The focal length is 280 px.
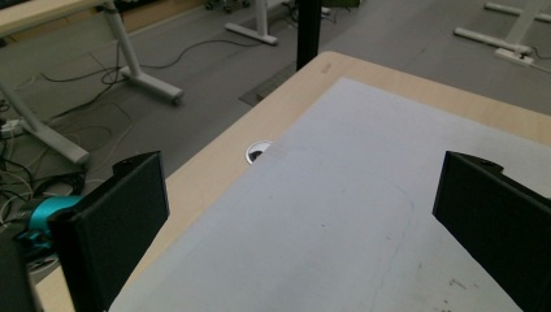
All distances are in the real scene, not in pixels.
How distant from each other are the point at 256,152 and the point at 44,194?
1.222 metres

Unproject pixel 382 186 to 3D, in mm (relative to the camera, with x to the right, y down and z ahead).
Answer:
(135, 39, 357)

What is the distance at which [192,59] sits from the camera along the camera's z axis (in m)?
2.002

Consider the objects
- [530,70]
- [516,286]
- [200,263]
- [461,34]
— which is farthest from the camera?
[461,34]

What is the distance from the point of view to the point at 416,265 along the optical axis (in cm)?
28.7

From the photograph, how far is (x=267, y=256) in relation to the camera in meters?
0.295

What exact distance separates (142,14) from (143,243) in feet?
8.874

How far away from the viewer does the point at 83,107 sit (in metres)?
1.620

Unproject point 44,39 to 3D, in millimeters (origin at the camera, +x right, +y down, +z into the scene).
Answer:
(-1046, -526, 1267)

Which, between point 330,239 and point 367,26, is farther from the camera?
point 367,26

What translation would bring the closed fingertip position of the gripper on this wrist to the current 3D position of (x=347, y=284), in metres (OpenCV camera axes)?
(0.061, 0.118, 0.162)

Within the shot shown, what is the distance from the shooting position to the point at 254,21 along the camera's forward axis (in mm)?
2425

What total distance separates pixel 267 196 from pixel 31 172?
57.34 inches

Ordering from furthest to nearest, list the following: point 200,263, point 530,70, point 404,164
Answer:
1. point 530,70
2. point 404,164
3. point 200,263

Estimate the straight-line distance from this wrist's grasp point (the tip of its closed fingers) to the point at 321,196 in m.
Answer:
0.242

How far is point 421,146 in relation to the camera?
0.406 meters

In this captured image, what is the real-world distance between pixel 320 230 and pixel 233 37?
220.4 centimetres

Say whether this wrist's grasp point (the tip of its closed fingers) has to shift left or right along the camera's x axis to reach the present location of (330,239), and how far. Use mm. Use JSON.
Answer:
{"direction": "right", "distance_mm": 50}

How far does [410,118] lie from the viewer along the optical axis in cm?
44.9

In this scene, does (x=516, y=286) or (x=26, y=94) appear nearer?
(x=516, y=286)

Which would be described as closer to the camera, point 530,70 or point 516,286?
point 516,286

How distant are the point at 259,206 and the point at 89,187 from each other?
47.05 inches

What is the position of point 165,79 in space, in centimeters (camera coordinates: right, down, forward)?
(-71.3, -49.1, 182.1)

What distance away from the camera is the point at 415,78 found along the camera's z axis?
1.855 ft

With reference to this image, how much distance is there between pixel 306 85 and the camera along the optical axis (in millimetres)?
553

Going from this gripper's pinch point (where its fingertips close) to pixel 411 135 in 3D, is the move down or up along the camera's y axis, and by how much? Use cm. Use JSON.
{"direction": "up", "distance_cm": 3.7}

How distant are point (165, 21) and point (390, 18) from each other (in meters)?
1.953
